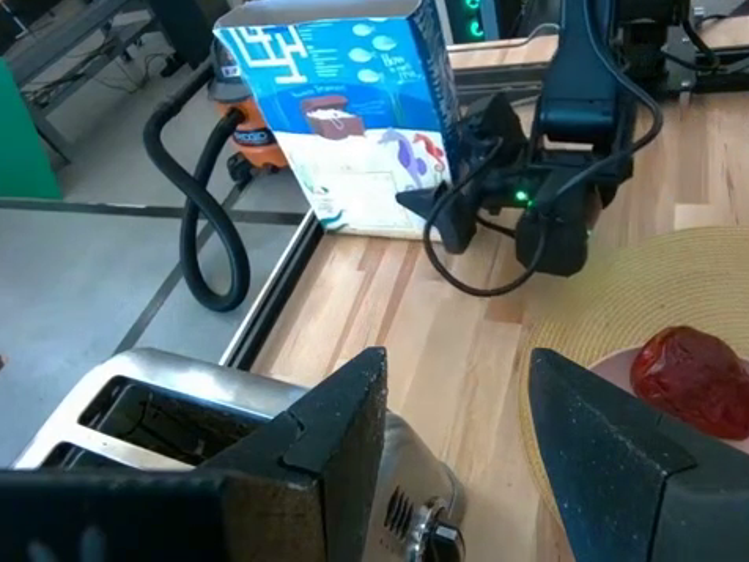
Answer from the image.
> The blue cereal box at (340, 55): nearer than 9 inches to the end effector's fingertips?
no
> The red fruit at (689, 378): nearer than 25 inches to the end effector's fingertips?
yes
